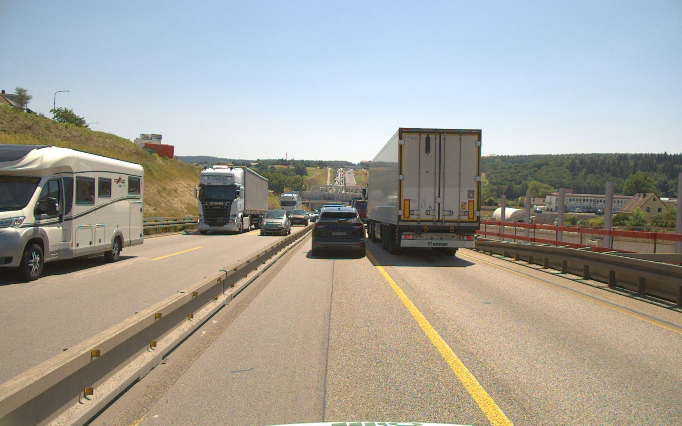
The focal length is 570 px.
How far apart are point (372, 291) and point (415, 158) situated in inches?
285

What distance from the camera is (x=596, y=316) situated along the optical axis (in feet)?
28.2

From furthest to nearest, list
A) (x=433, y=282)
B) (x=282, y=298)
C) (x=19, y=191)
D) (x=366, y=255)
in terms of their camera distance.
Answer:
(x=366, y=255) > (x=19, y=191) > (x=433, y=282) > (x=282, y=298)

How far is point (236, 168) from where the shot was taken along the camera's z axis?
1412 inches

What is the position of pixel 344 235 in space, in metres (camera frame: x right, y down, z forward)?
(-0.07, 0.79, 18.28)

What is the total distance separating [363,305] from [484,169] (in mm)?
9551

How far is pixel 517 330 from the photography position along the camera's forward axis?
7464 mm

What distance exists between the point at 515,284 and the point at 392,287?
2.81 m

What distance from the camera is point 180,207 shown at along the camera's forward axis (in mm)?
56058

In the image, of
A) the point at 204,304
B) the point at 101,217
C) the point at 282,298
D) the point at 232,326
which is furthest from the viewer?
the point at 101,217

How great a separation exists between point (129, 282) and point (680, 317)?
32.0 feet

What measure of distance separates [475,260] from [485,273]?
3831 mm

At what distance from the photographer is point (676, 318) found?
27.7 ft

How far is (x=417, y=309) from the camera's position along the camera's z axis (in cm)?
898

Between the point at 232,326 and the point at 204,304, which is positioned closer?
the point at 232,326

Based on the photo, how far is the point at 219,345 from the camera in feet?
21.4

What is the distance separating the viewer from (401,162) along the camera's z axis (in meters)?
17.5

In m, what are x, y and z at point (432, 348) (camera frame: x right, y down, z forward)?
(0.95, 1.48, 6.39)

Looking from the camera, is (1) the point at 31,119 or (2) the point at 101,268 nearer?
(2) the point at 101,268

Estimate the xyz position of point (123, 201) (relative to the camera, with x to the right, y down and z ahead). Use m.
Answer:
(-6.26, -0.21, 16.06)

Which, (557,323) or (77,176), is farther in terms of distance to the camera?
(77,176)

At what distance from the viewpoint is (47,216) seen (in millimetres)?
12206

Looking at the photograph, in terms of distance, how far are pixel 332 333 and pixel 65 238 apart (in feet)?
27.9
